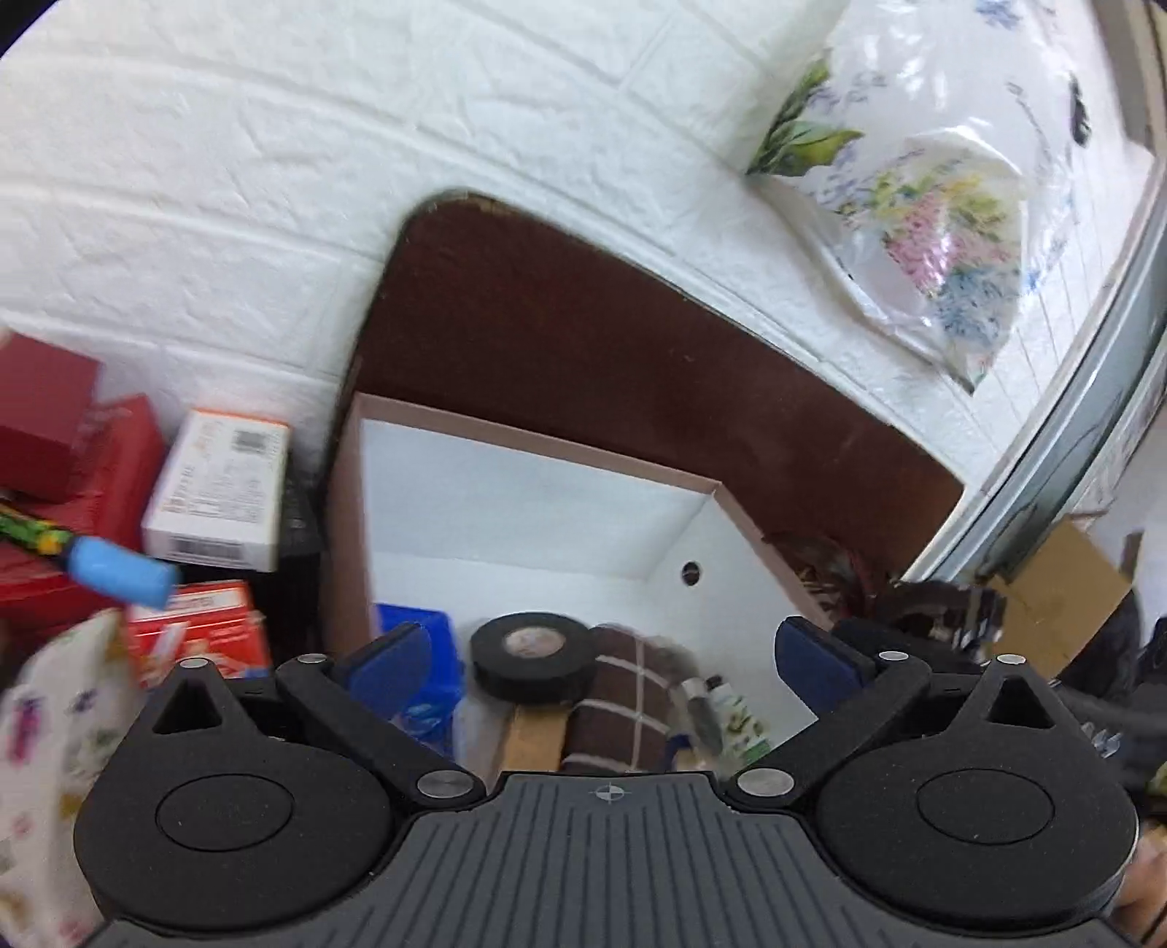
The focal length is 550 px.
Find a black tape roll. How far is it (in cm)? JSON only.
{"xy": [531, 655], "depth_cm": 31.0}
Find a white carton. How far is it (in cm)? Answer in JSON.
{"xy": [219, 496], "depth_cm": 22.0}
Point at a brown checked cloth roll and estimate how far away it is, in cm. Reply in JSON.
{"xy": [626, 701], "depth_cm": 31.4}
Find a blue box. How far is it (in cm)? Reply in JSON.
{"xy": [445, 656], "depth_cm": 25.5}
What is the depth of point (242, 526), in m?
0.215
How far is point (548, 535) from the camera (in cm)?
42.0
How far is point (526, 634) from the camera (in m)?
0.326
